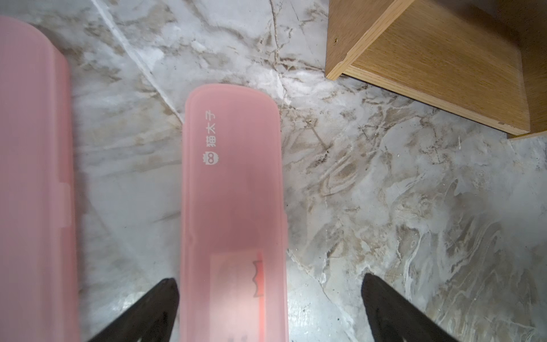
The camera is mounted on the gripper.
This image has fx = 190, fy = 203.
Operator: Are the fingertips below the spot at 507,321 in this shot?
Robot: No.
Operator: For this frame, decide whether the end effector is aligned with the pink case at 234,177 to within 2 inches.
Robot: Yes.
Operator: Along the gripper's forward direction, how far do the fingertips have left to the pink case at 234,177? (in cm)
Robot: 6.3 centimeters.
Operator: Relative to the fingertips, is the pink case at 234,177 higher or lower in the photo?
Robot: Higher.
